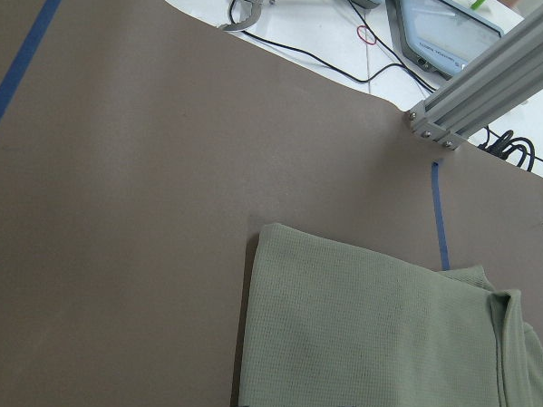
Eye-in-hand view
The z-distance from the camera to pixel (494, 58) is 39.2 centimetres.
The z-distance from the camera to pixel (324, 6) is 70.6 centimetres.
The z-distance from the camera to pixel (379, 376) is 32.4 centimetres.
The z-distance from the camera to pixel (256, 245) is 32.5 centimetres.
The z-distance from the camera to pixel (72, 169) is 28.2 centimetres.
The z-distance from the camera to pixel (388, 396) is 32.0 centimetres.
